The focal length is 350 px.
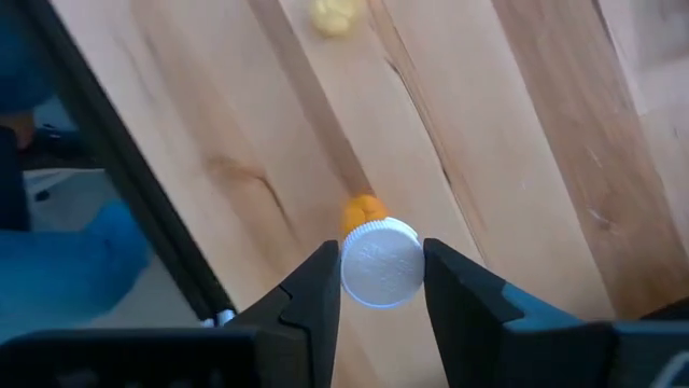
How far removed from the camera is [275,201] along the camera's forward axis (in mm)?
178

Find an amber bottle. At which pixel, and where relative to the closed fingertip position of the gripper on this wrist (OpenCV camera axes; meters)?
(365,210), offset (-0.004, -0.011, 0.052)

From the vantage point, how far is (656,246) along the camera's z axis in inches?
7.14

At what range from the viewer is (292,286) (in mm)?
73

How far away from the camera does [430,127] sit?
17.1 cm

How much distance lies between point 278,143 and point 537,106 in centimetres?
12.8

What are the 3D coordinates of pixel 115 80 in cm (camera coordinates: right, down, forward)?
(-11.4, -5.5, 16.7)

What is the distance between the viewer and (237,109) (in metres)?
0.169

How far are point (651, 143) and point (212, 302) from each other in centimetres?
24.1

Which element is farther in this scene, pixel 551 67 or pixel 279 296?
pixel 551 67

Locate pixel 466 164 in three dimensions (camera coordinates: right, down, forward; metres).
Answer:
(0.057, -0.015, 0.174)

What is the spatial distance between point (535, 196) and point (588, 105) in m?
0.050

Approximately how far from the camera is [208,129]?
17.1 centimetres

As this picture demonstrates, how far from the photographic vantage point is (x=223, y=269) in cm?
18.5

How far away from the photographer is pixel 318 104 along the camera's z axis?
0.553ft

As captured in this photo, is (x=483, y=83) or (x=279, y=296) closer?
(x=279, y=296)
